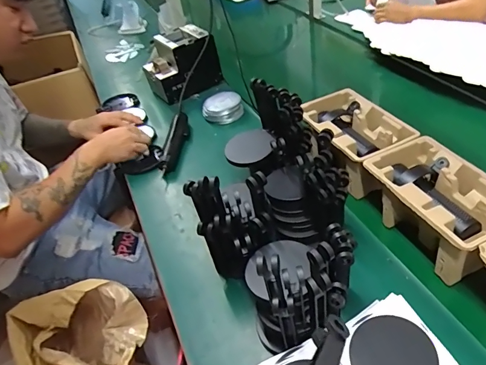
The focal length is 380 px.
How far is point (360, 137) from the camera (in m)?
0.731
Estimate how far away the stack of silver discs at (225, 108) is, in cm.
100.4
